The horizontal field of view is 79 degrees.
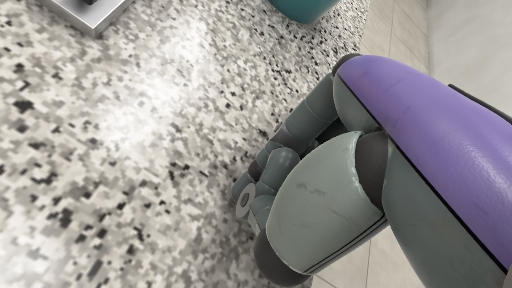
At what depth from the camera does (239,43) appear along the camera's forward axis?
0.223 metres

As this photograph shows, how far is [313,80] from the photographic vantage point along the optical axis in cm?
25.8

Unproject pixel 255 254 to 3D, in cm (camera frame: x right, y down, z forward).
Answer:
(0.0, 3.8, 10.7)

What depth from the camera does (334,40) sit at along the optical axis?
304 millimetres

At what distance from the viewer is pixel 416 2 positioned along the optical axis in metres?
3.639

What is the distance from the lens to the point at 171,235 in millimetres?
144

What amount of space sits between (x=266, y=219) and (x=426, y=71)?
3336mm

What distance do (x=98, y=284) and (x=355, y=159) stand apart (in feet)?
0.355

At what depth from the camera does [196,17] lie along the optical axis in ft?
0.684

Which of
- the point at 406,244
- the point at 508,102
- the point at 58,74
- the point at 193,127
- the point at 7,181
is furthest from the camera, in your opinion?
the point at 508,102

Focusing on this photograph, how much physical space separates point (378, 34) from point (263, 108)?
2.789m

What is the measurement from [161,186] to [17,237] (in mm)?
57

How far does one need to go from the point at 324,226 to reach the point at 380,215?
0.015m

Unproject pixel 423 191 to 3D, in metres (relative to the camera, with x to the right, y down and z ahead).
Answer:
(0.034, 0.010, 0.063)

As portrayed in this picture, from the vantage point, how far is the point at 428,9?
12.205 feet

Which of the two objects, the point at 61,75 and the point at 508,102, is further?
the point at 508,102

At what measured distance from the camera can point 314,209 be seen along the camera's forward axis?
85mm

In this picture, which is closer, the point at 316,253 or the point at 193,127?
the point at 316,253

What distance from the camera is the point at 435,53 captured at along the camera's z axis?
306.9cm

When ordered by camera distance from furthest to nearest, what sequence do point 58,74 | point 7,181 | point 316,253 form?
point 58,74 → point 7,181 → point 316,253

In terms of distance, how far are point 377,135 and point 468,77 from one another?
9.833 feet

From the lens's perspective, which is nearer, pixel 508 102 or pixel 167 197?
pixel 167 197

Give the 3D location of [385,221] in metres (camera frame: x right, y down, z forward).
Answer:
(0.034, 0.020, 0.082)
